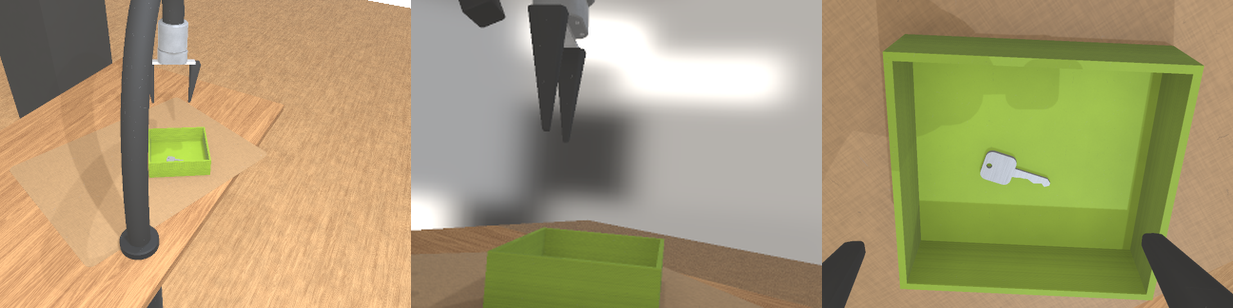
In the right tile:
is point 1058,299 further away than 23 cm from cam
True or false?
True.

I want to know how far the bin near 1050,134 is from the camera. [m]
0.315

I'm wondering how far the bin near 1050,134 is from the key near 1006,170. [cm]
4.0

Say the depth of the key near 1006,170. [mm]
322

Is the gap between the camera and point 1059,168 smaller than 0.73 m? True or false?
True.

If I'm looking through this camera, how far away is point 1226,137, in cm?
32.2

